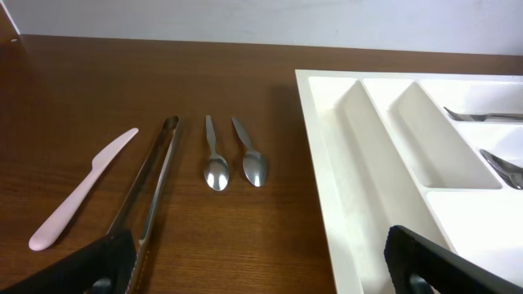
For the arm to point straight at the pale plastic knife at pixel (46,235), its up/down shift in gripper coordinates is 10 centimeters down.
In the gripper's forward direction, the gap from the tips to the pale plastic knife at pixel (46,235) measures 11 centimeters.
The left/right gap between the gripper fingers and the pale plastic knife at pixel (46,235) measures 20 centimeters to the left.
